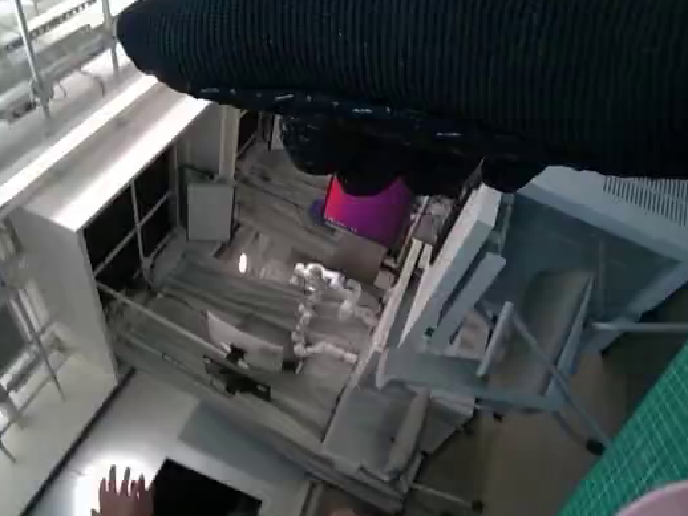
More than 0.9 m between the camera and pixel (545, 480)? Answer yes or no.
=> yes
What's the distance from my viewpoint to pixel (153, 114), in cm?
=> 351.1 cm
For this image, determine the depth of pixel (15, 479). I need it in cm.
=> 378.2 cm
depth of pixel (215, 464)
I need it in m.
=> 4.170 m
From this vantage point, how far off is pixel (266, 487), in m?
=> 4.162 m
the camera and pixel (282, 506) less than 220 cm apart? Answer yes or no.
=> no
